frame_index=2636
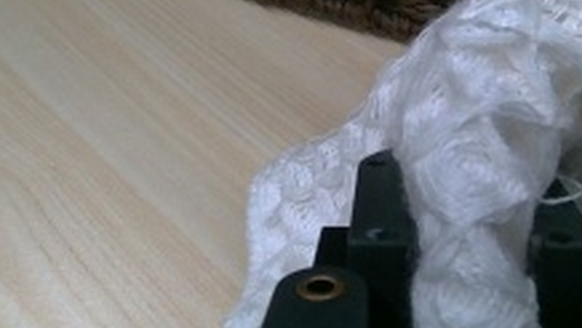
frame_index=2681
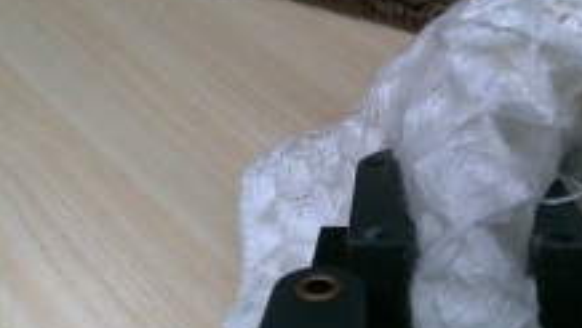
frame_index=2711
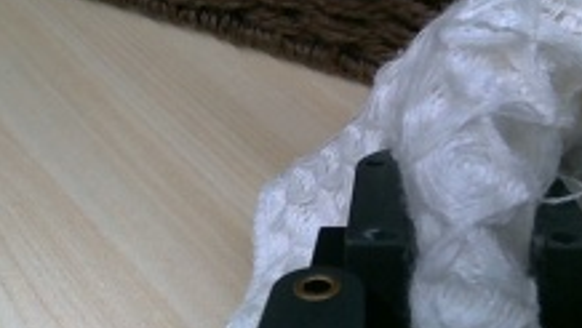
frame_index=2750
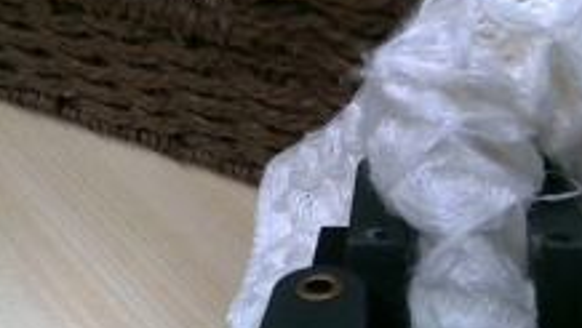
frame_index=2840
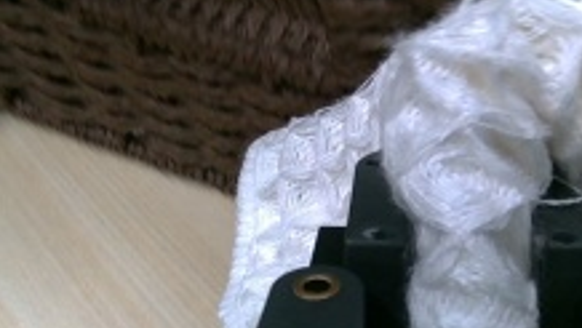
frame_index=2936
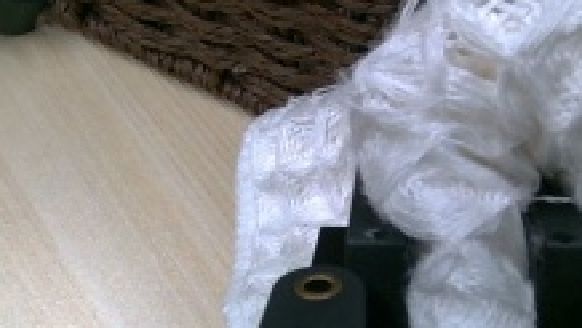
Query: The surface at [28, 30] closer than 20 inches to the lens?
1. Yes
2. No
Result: 1
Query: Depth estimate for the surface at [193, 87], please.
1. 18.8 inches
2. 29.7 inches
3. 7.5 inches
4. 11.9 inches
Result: 3
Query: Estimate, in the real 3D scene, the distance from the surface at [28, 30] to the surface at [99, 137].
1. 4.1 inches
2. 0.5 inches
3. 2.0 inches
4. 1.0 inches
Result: 3
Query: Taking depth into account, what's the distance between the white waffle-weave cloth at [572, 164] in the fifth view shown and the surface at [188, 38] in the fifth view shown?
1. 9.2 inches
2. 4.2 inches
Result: 2
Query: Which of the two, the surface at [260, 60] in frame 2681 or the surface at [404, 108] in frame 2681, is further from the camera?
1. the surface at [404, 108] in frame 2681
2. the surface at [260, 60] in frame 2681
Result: 2
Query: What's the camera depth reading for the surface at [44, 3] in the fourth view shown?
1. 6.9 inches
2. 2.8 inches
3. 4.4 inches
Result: 1
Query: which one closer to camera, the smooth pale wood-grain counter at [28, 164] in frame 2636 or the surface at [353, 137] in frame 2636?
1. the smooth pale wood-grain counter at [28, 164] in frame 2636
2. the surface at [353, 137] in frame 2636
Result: 2
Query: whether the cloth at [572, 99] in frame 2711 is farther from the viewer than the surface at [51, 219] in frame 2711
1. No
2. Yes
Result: 1
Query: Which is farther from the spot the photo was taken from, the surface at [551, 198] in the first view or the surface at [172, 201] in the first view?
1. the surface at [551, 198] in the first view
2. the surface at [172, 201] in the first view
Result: 2
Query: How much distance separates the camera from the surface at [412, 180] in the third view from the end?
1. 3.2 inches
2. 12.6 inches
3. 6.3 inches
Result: 1
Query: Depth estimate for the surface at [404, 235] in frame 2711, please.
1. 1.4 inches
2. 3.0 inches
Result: 2
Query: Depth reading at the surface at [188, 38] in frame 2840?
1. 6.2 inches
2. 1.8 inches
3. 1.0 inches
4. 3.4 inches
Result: 1
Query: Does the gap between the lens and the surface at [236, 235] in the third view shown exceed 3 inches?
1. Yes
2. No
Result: 1
